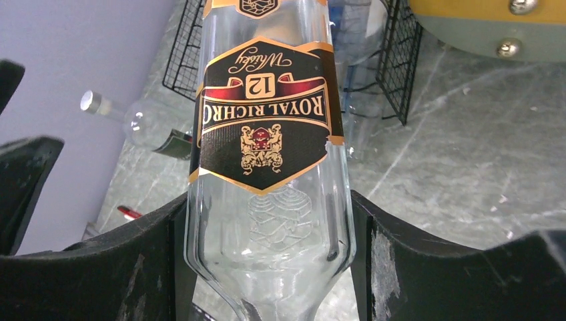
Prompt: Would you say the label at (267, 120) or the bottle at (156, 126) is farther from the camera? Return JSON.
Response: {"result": "bottle"}

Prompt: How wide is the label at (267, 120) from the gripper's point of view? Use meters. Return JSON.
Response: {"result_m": 0.062}

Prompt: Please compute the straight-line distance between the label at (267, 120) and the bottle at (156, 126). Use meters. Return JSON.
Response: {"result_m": 0.442}

